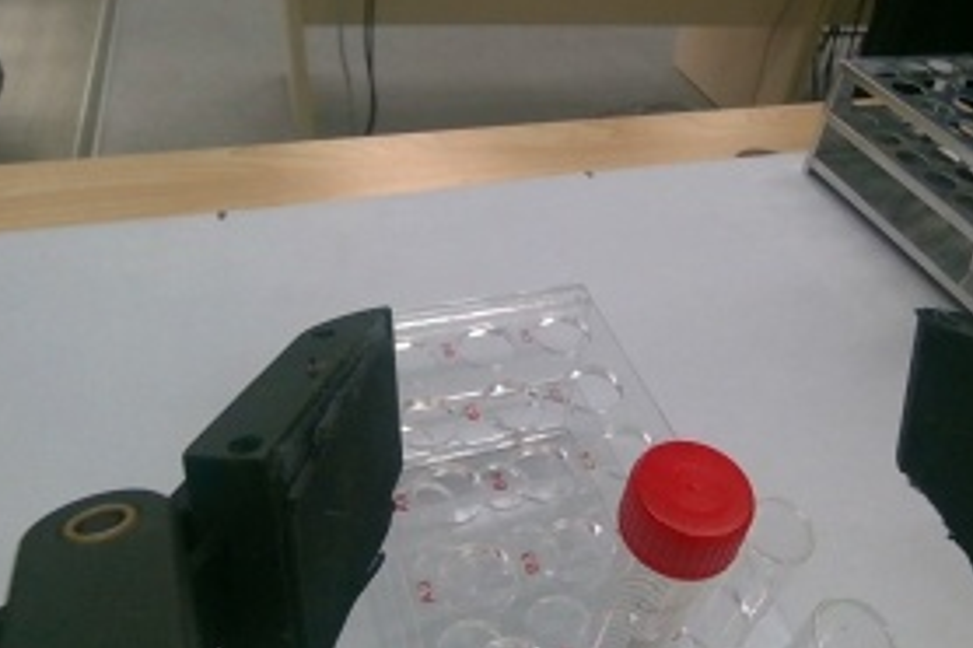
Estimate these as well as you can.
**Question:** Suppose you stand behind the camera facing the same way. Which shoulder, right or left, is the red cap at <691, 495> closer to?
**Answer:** Right.

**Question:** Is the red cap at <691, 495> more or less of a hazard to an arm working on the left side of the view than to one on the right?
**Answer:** Less.

